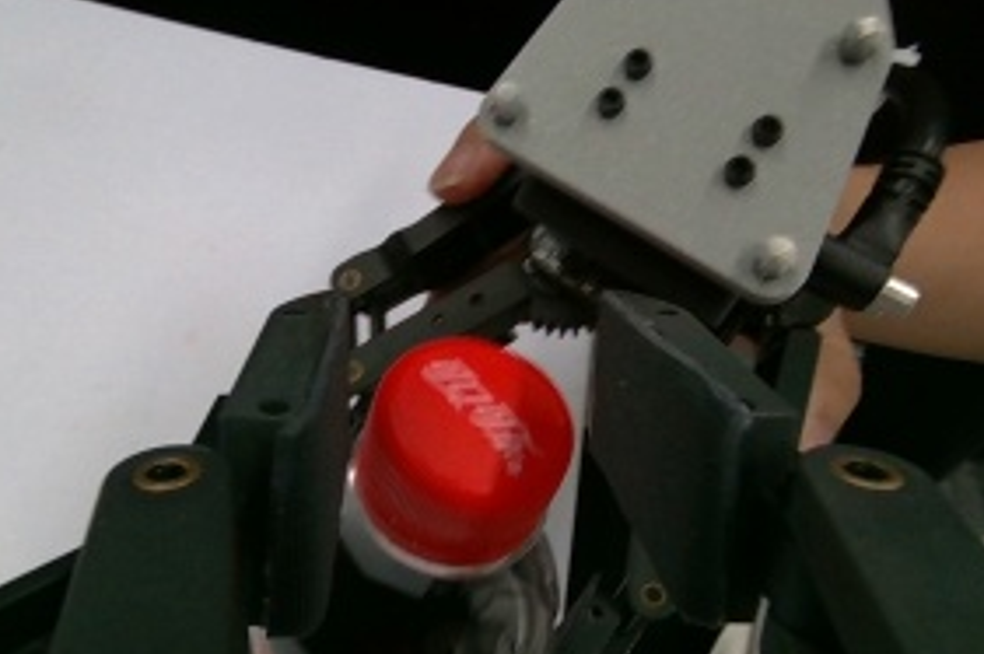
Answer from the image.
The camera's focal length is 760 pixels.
The red cap @ column 467, row 435 has a width of 2.9 centimeters.
